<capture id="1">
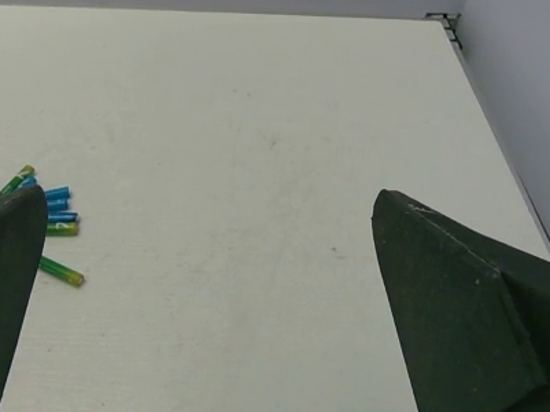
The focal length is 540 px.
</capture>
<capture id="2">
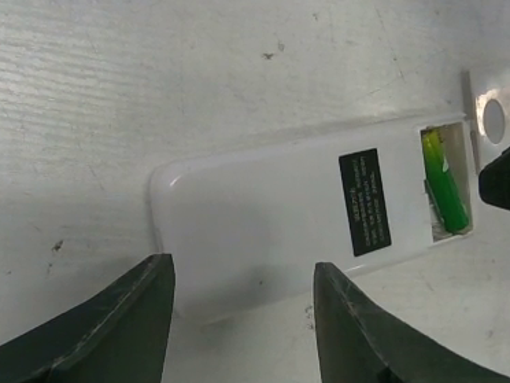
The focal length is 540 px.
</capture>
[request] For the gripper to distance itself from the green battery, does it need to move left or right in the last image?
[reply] left
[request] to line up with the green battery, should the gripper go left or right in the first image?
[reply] left
